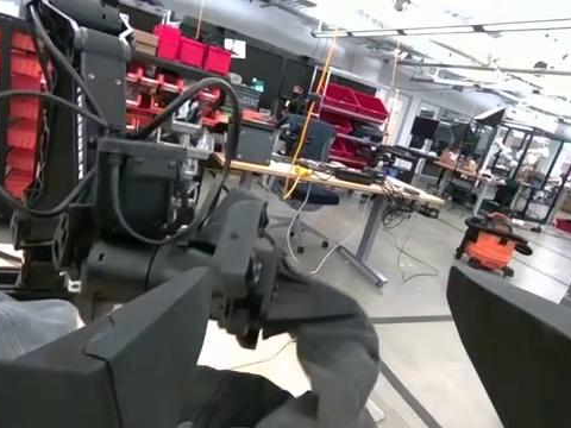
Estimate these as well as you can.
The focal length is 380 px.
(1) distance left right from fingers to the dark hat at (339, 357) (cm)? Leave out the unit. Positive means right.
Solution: 2.5
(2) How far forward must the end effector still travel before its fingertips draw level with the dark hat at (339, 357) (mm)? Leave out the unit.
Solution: 123
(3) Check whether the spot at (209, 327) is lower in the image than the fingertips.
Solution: yes
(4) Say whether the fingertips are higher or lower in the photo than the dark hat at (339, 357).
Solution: higher
